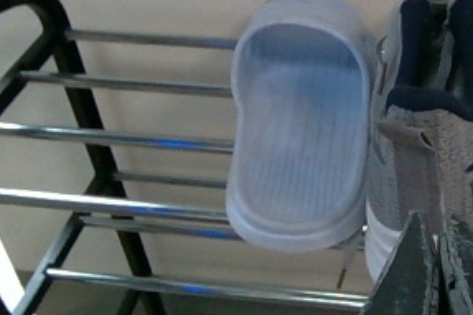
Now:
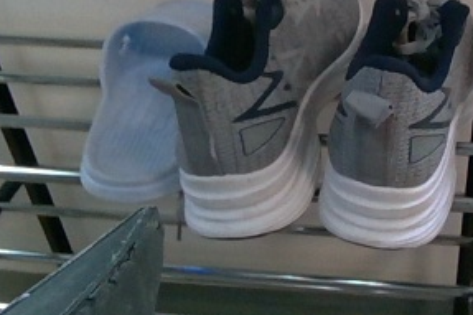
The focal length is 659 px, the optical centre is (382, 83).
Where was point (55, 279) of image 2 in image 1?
on the gripper
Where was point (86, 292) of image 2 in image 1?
on the gripper
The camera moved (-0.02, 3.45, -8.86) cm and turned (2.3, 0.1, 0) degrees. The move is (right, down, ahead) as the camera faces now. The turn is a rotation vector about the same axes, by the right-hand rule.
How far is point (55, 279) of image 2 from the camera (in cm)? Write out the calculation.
Match in image 1: it moves with the camera, so can't triangulate
Estimated depth ≈ 8.1 cm
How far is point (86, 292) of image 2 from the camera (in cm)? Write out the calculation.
Match in image 1: it moves with the camera, so can't triangulate
Estimated depth ≈ 7.8 cm
